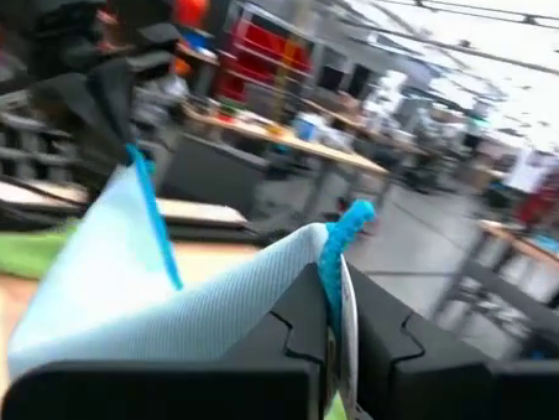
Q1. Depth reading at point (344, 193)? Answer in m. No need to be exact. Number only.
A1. 3.8

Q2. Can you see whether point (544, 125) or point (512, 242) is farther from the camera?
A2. point (544, 125)

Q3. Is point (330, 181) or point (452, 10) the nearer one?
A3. point (330, 181)

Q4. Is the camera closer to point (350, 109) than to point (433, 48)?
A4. yes

